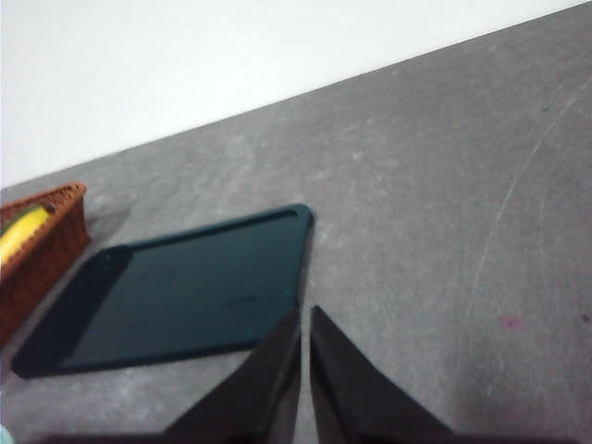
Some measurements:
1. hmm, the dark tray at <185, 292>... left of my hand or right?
left
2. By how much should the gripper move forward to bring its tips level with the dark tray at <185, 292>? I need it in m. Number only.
0.215
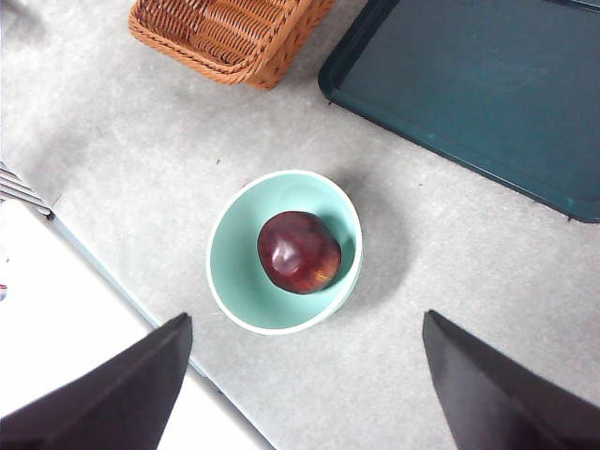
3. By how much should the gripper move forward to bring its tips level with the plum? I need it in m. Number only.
0.154
